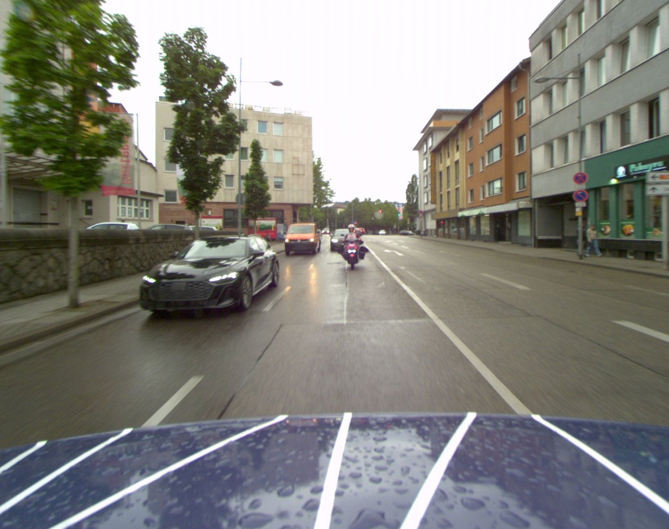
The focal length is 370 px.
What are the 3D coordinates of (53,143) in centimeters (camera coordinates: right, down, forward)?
(-498, -218, 657)

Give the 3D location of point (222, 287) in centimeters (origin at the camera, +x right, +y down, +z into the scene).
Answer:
(-199, 40, 677)

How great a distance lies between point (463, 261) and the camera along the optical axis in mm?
16886

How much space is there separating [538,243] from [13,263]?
26.5 meters

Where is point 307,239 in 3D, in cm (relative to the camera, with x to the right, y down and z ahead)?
(-150, -156, 2191)

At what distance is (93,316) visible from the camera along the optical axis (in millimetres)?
7431

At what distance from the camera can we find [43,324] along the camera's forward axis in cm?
671

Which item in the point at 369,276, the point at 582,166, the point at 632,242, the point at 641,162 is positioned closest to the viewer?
the point at 369,276

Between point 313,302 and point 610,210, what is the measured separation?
17180mm

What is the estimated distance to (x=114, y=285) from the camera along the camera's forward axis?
10984mm

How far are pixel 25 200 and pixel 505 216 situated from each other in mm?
35423

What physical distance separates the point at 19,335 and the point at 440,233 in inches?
1974

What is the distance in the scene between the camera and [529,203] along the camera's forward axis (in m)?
24.6

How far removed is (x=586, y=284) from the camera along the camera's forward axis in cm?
1018

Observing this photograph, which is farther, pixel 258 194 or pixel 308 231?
pixel 308 231

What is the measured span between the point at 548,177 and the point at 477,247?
8.55m

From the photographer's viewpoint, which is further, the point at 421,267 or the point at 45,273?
the point at 421,267

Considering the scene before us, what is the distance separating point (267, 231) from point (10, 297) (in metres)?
32.7

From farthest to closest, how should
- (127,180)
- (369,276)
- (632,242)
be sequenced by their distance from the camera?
(632,242)
(127,180)
(369,276)

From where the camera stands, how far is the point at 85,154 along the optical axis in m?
6.73

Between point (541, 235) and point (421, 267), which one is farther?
point (541, 235)

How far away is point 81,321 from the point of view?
707 cm

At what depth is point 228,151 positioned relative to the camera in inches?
482
